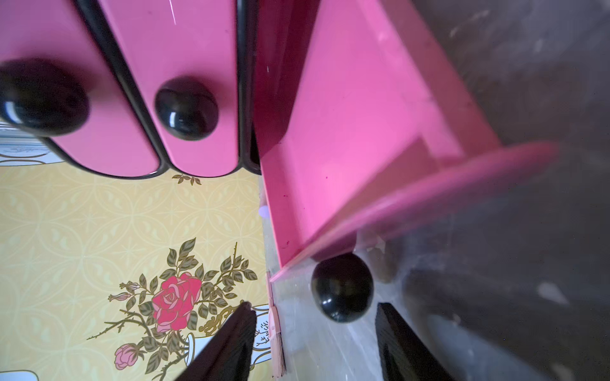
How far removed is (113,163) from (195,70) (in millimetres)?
109

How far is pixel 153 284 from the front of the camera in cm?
56.6

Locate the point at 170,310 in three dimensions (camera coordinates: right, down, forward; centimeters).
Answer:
(-36.6, 28.8, 55.5)

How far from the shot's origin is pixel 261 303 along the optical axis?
61.8cm

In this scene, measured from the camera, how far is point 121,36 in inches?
3.68

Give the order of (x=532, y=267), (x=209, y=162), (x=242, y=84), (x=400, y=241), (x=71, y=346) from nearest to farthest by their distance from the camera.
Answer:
(x=532, y=267) → (x=400, y=241) → (x=242, y=84) → (x=209, y=162) → (x=71, y=346)

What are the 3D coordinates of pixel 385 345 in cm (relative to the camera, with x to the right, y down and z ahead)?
(2.8, 5.4, 8.1)

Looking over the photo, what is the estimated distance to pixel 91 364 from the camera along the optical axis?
1.602 feet

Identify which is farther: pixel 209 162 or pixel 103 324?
pixel 103 324

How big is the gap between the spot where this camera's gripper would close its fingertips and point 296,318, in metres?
0.214

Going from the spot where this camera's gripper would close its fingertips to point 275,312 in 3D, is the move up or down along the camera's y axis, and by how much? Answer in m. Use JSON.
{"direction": "down", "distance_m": 0.178}

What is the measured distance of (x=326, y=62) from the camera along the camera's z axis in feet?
0.403

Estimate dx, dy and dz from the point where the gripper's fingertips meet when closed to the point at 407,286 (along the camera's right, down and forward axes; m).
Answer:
(0.043, -0.010, 0.003)

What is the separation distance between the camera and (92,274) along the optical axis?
0.542m

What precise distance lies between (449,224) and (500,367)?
0.041m

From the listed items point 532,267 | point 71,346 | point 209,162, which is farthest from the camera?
point 71,346

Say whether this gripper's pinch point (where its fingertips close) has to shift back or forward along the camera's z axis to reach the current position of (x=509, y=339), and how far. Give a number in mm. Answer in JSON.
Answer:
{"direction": "back", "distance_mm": 34}

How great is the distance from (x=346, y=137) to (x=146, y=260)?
0.689 metres

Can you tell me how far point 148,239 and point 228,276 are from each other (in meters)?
0.240

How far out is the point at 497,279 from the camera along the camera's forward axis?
0.210ft

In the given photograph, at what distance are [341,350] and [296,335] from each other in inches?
5.65

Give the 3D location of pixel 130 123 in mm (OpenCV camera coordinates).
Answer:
(-112, -40, 133)

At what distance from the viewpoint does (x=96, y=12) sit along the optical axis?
8.6cm

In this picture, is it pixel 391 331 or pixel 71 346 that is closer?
pixel 391 331

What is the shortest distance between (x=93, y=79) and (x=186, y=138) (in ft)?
0.155

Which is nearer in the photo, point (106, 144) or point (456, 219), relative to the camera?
point (456, 219)

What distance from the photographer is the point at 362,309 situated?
0.095m
